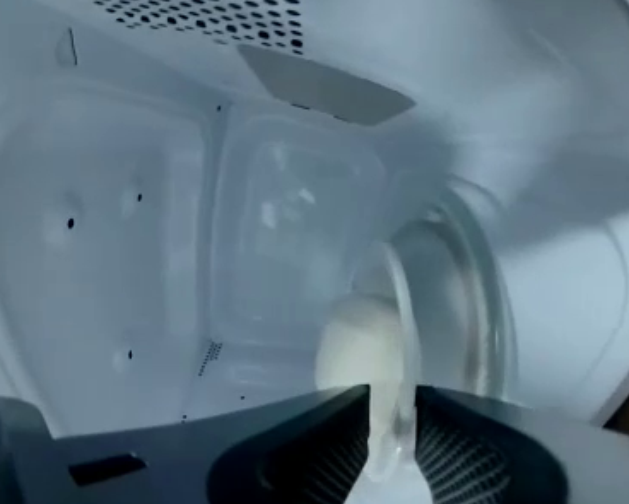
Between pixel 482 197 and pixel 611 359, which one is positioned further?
pixel 482 197

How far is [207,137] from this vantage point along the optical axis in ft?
0.741

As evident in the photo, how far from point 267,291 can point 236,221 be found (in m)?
0.091

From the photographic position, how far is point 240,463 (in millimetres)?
50

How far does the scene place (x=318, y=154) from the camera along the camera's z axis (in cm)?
26.0

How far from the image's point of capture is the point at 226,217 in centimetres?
28.6

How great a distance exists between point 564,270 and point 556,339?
24 millimetres

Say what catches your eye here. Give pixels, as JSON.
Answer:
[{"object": "clear glass dish", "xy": [440, 293]}]

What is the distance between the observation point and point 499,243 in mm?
94

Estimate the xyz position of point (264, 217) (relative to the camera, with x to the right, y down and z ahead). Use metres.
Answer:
(-0.055, -0.037, 0.291)

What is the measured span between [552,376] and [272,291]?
298 millimetres

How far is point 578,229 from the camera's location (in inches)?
2.16

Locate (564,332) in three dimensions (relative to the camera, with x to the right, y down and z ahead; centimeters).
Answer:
(7.6, 2.6, 5.4)

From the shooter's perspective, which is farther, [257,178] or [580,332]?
[257,178]

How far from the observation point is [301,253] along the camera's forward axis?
308 mm

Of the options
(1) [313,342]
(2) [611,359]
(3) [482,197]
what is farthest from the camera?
(1) [313,342]

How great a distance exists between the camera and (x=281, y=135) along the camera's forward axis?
9.96 inches

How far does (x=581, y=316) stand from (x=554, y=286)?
0.016m
